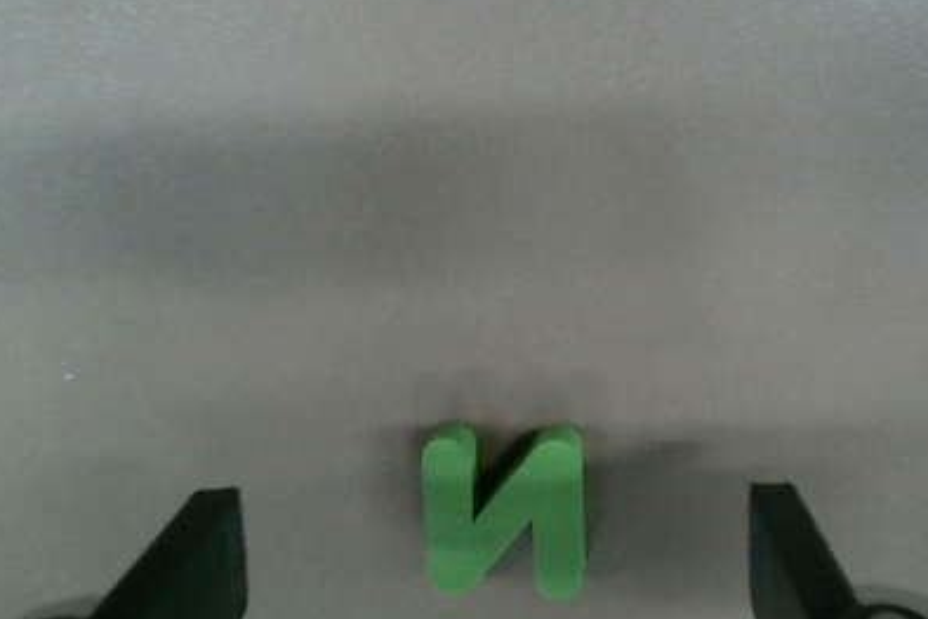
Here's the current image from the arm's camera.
Q1. aligned with the small green letter within 2 centimetres?
A1. Yep

Q2. How much further along its pointing direction must the tool tip go to reach the level of the small green letter?
A2. Roughly 0.5 centimetres

